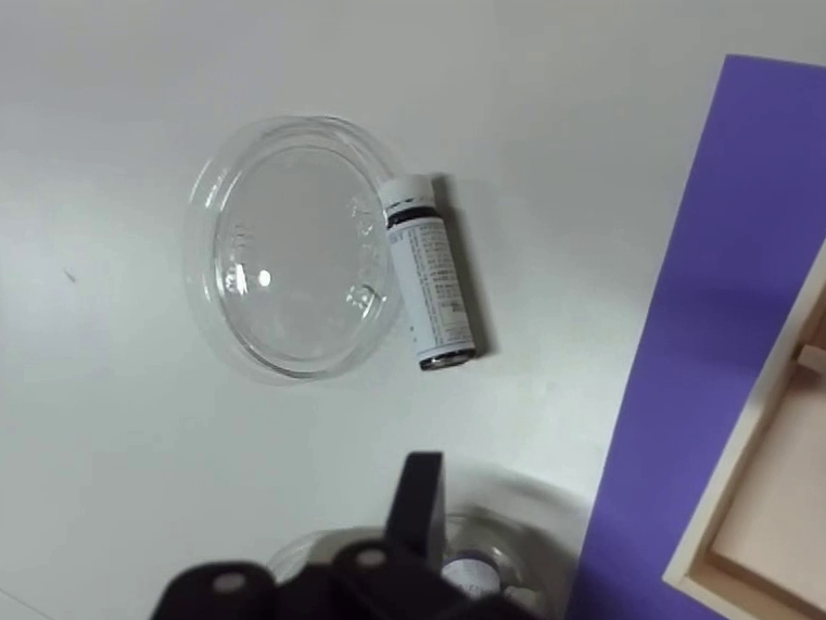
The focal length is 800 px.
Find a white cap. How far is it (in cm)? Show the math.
Pixel: (405, 193)
Opposite edges: (380, 197), (432, 188)
Span in the image = sqrt((432 - 380)**2 + (197 - 188)**2) = 53 px
True span ~ 2.1 cm
Distance = focal length * true span / span in the image = 800 * 2.1 / 53 = 31.7 cm
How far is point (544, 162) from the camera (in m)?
0.31
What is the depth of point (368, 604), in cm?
10.5
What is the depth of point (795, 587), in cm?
28.2
